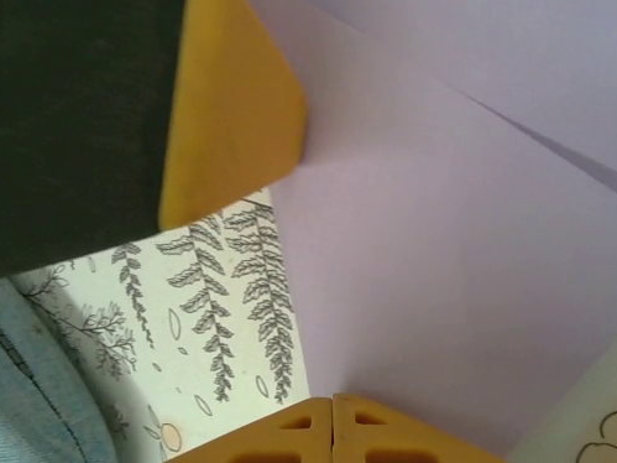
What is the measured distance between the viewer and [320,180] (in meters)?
0.098

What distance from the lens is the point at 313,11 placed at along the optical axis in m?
0.095

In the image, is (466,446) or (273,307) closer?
(466,446)

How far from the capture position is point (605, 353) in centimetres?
7.0

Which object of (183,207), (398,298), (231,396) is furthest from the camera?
(231,396)

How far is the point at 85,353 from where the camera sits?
15.9 cm

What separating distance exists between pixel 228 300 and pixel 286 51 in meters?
0.058

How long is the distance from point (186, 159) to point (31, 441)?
0.108 meters

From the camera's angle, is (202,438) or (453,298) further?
(202,438)

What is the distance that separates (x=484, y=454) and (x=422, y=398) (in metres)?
0.022

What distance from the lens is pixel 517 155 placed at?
0.075 m

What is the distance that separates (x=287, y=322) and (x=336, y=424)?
3.2 cm

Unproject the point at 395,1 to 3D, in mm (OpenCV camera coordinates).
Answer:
(15, -40, 86)

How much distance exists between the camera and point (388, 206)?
0.090 m

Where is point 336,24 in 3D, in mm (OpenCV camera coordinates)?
(5, -39, 93)

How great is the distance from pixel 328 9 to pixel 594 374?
0.079m

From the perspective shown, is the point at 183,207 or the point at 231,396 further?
the point at 231,396

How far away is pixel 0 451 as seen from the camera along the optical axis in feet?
0.426

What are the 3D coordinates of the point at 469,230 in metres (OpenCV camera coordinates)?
(0.027, 0.000, 0.081)

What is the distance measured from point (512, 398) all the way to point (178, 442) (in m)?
0.095

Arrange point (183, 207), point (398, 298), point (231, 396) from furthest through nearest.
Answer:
point (231, 396)
point (398, 298)
point (183, 207)

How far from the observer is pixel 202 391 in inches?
4.99

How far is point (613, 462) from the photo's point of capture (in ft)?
0.231
